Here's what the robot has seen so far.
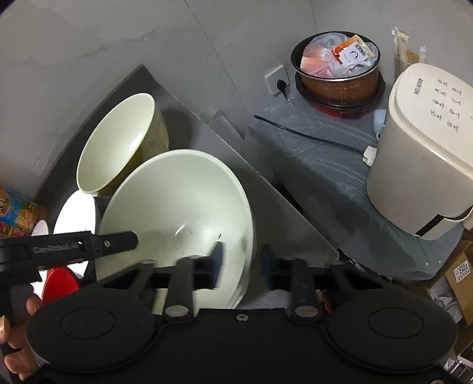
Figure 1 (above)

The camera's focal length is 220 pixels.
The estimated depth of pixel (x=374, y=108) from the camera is 45.2cm.
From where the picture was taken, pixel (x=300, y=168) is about 50.5cm away.
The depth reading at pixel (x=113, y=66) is 35.2cm.
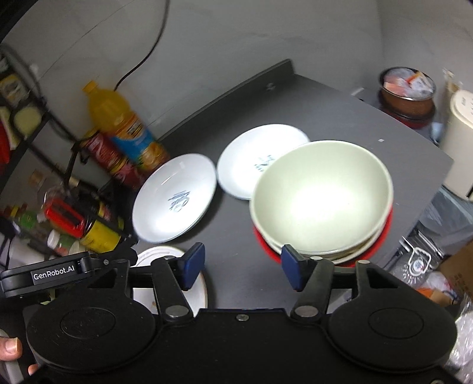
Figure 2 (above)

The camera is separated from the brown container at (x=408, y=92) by 52.7cm.
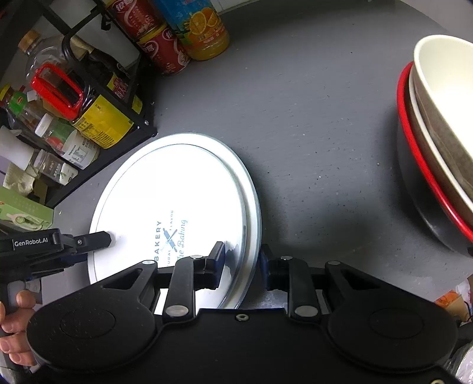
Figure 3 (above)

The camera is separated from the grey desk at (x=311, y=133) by 20.6cm.
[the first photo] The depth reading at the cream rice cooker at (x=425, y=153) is 18.5cm.
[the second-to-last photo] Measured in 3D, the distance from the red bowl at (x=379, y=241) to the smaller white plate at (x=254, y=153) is 28.8cm.
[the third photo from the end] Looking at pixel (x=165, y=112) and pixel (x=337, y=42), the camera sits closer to pixel (x=165, y=112).
